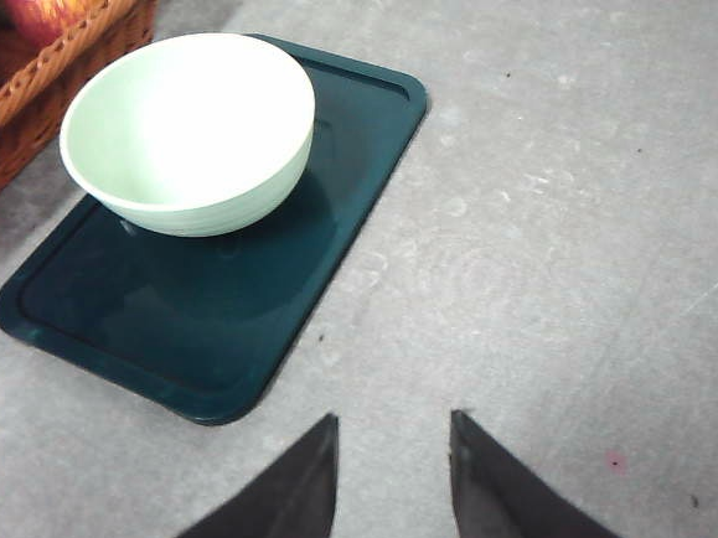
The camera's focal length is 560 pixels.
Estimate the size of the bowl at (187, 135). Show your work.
Actual span ~ 13.1 cm
Edges: (61, 135), (311, 135)
Span in pixels = 311 - 61 = 250 px
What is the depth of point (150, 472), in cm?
26.6
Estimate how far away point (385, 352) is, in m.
0.296
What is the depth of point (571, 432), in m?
0.273
